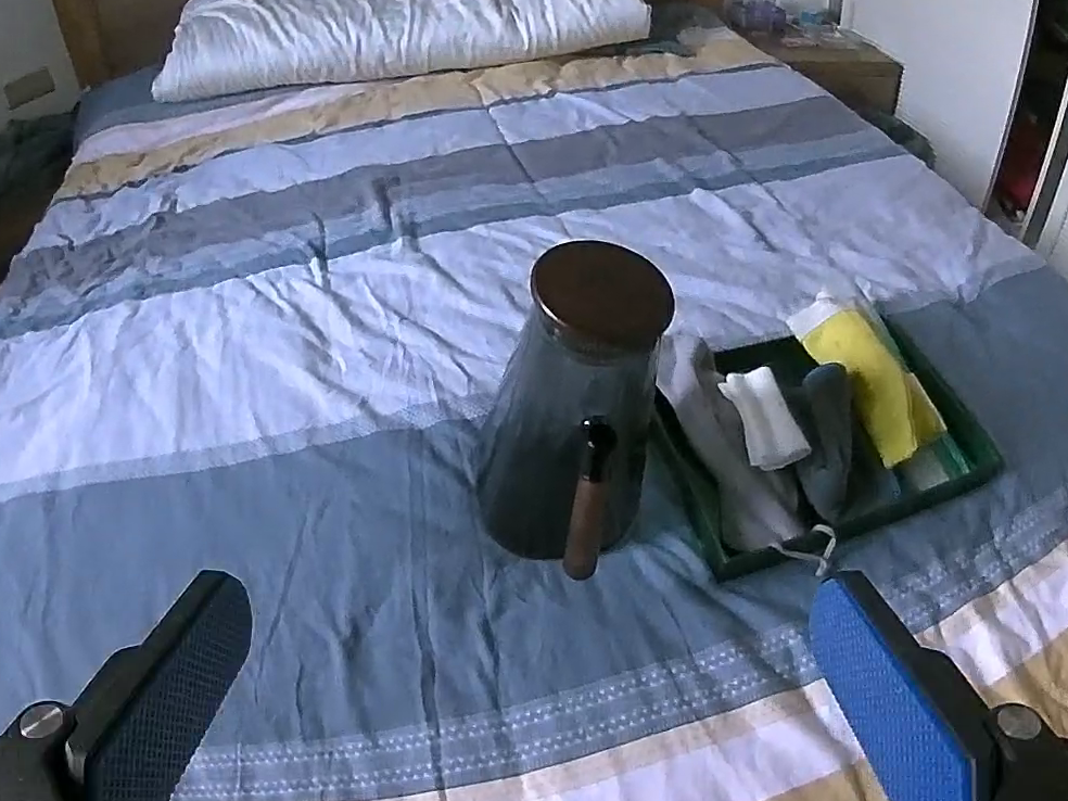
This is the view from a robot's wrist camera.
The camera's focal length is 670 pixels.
1. Which way should the gripper drift, right or left, to steer clear of the light grey cloth at (699, 391)?
left
2. Turning the camera which way, right or left, would fail to move the dark green tray at (968, 458) toward the centre of the frame?
left
